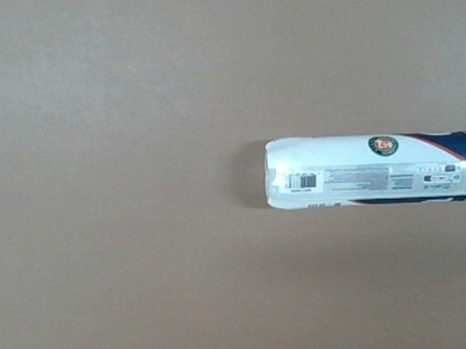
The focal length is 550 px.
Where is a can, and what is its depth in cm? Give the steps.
Position in the image: (408, 166)
Endpoints: (371, 136), (374, 203)
Size in pixels = sqrt((374 - 371)^2 + (203 - 136)^2) = 67 px
Real size: about 6.9 cm
Distance from the camera = focal length * real size / size in pixels = 550 * 6.9 / 67 = 56.6 cm
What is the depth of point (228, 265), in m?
0.637
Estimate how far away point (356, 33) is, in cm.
58.6
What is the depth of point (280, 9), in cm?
58.1
